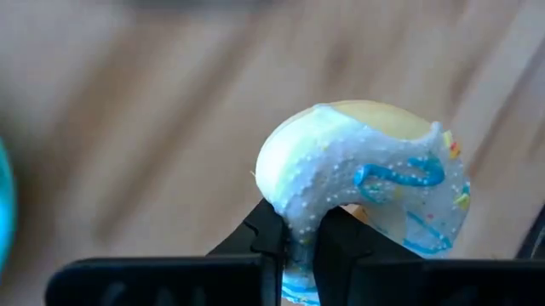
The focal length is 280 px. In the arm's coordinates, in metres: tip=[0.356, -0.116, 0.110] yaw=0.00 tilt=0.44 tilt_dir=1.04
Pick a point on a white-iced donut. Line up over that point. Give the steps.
White-iced donut: at (362, 173)
Going straight down, the gripper lands at: (256, 183)
Offset right in the picture: about 0.007 m
Offset up in the picture: about 0.013 m
Picture right, in the arm's axes = (cos(yaw), sin(yaw)) = (cos(0.00), sin(0.00)) = (1.000, 0.000)
Picture up, in the arm's axes = (-sin(yaw), cos(yaw)) = (0.000, 1.000)
Move = offset right * picture right + offset up * picture up = 0.007 * (1.000, 0.000) + 0.013 * (0.000, 1.000) = (0.007, 0.013) m
Goal = tip + move = (0.356, -0.116) + (0.007, 0.013) = (0.363, -0.103) m
Length of the move = sqrt(0.007^2 + 0.013^2) = 0.015 m
Lined up to begin with (within 0.02 m)? 0.015 < 0.02, so yes
